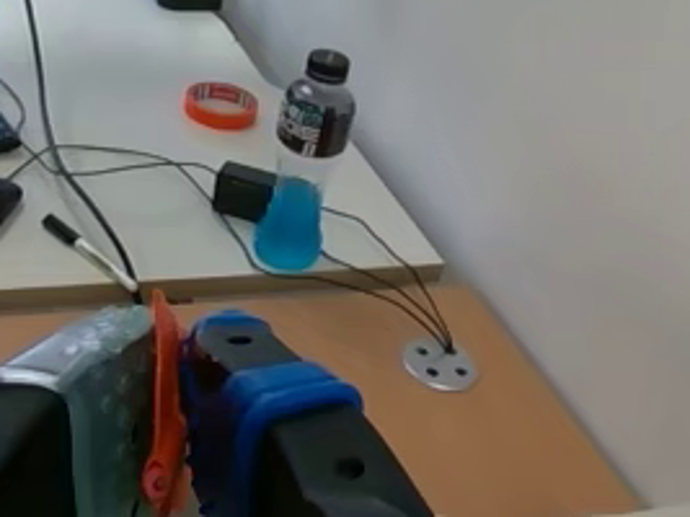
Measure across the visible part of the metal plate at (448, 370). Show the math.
Physical size ≈ 7.2 cm
Opposite edges: (405, 359), (478, 373)
Apparent size = √((478 - 405)² + (373 - 359)²) = 74 px
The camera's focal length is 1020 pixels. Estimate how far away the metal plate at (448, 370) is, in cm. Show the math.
Distance = focal length · physical size / apparent size = 1020 · 7.2 / 74 = 99.2 cm
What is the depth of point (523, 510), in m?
0.841
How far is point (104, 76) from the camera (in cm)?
128.4
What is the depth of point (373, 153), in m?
1.257
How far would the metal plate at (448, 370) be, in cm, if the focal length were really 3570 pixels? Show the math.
Distance = focal length · physical size / apparent size = 3570 · 7.2 / 74 = 347.4 cm
